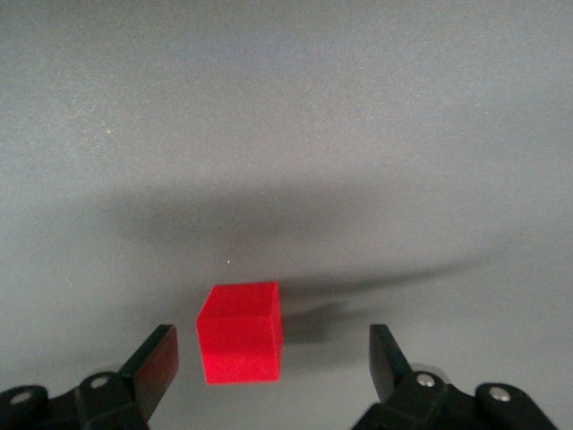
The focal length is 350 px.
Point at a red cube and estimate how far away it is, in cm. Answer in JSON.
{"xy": [239, 327], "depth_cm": 15.0}
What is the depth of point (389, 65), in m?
0.156
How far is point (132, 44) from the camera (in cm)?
15.5
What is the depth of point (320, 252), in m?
0.178
